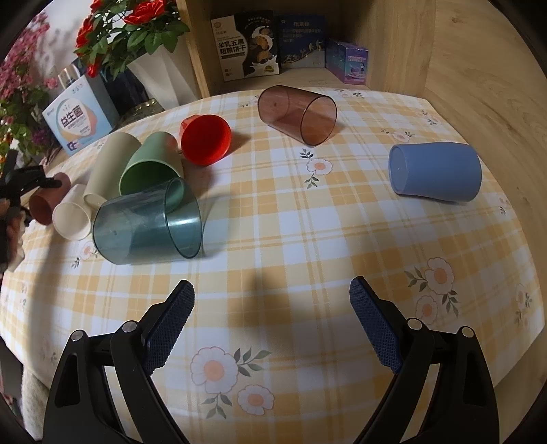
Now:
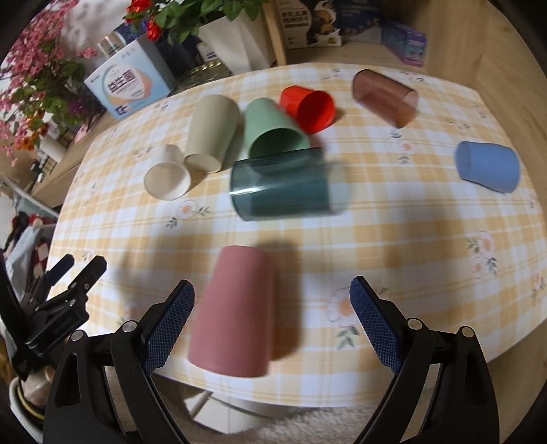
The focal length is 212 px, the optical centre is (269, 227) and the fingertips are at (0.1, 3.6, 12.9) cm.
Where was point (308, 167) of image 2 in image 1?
[157, 204]
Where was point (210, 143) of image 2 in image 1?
[103, 183]
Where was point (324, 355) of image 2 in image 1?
[192, 421]
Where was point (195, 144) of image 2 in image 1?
[91, 184]
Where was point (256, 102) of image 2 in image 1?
[150, 137]
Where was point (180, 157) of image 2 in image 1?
[82, 198]
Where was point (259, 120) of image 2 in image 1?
[136, 154]
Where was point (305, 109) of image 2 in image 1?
[192, 139]
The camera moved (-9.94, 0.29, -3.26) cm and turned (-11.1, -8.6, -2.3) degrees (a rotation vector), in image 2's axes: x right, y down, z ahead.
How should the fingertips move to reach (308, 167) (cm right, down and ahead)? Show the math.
In image 1: (157, 204)
Lens distortion: too large to triangulate
Depth by eye ≈ 17.9 cm
Right of the camera ≈ 3.4 cm
Down from the camera ≈ -5.2 cm
From the fingertips = (right, down, depth) − fingertips = (3.4, -5.2, 17.9) − (0.1, 3.6, 12.9) = (3.3, -8.8, 5.0) cm
Between the fingers? no
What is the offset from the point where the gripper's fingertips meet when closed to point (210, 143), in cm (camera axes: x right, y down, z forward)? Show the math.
In image 1: (103, 183)
Lens distortion: too large to triangulate
Depth by eye ≈ 24.5 cm
Right of the camera ≈ -7.5 cm
Down from the camera ≈ -10.5 cm
From the fingertips = (right, down, depth) − fingertips = (-7.5, -10.5, 24.5) − (0.1, 3.6, 12.9) = (-7.6, -14.1, 11.6) cm
Between the fingers? no
